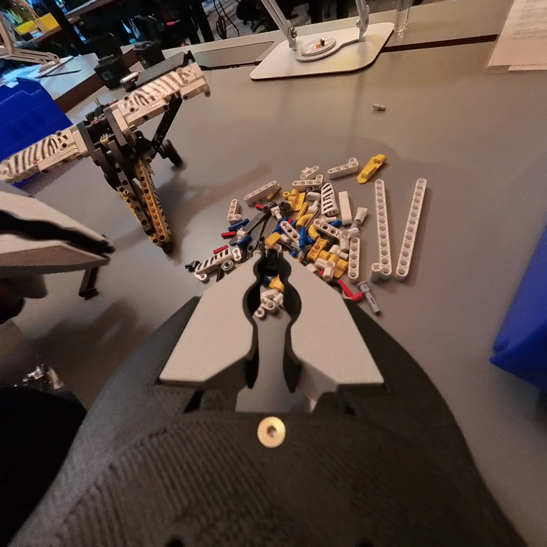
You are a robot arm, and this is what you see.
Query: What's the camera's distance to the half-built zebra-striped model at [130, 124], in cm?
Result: Approximately 24.3 centimetres
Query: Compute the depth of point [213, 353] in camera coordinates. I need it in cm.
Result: Approximately 7.2 centimetres
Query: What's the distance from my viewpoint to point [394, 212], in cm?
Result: Approximately 20.2 centimetres
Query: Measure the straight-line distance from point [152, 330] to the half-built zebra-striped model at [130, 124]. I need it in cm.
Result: Approximately 21.7 centimetres
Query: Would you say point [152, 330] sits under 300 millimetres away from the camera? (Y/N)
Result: Y
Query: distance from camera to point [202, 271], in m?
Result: Approximately 0.216 metres
